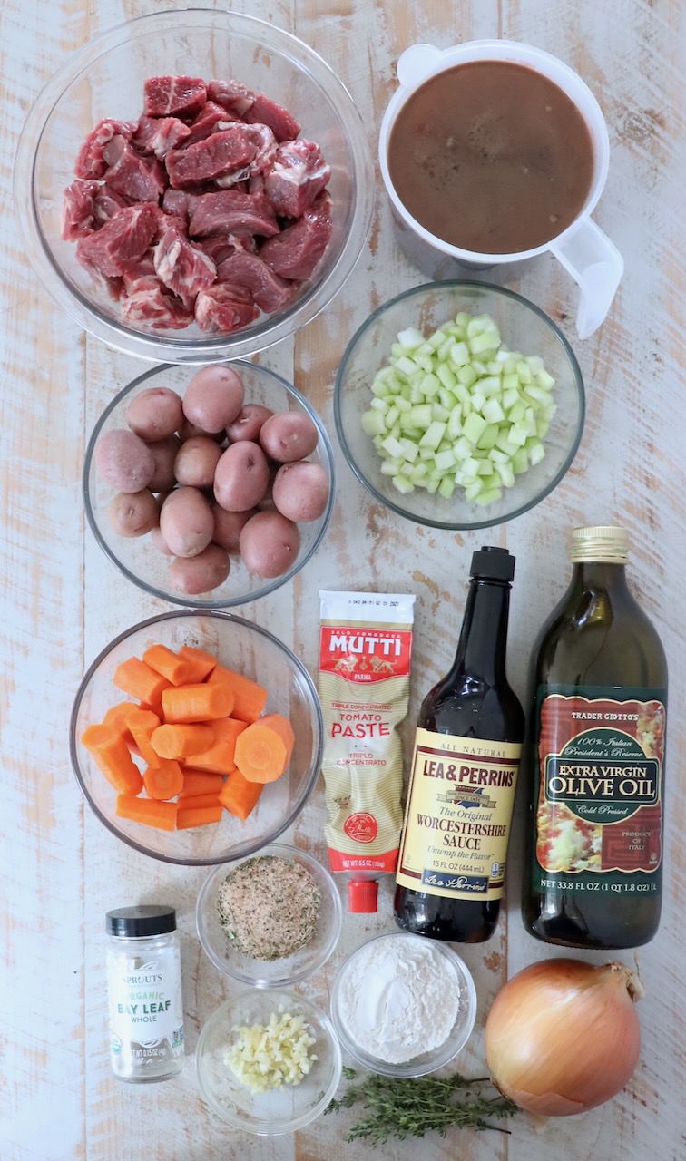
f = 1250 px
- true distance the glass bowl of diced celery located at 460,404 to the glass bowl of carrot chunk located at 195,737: 10 inches
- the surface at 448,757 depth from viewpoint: 29 inches
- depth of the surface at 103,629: 31 inches
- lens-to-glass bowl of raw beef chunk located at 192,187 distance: 28 inches
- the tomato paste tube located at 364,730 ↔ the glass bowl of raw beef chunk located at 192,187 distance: 13 inches
